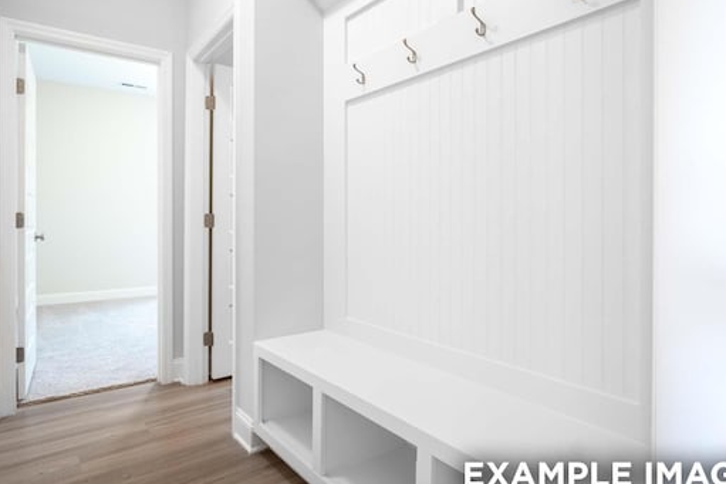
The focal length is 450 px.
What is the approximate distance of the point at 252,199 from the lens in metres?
1.94

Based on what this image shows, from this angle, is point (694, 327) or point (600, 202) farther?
point (600, 202)

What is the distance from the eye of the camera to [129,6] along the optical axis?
2593 millimetres

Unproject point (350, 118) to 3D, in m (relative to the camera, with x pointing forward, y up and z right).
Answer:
(1.96, 0.55, -0.06)

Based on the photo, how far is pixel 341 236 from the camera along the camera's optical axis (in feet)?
6.70

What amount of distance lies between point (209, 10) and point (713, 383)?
8.73 ft

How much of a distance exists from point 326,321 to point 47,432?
1.44 meters

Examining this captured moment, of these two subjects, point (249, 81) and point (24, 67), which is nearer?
point (249, 81)

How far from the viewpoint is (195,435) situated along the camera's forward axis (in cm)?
213

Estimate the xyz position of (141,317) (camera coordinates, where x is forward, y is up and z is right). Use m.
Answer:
(4.50, -0.76, -2.27)

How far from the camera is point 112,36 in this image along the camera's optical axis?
2543 mm

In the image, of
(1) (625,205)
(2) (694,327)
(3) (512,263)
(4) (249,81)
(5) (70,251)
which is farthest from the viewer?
(5) (70,251)

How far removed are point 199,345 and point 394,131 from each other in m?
1.88

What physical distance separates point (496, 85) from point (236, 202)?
1.24 metres

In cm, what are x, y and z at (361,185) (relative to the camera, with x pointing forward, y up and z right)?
(192, 25, -1)

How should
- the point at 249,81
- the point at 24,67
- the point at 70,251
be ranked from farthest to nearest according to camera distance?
1. the point at 70,251
2. the point at 24,67
3. the point at 249,81

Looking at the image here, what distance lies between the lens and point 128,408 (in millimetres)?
2404

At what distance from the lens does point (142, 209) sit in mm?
5688

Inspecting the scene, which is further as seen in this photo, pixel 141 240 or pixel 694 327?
pixel 141 240

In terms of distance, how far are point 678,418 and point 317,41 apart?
6.35 feet

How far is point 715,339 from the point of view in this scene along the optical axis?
2.50 feet

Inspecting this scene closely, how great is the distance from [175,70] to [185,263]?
123 centimetres

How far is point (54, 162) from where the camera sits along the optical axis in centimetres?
499
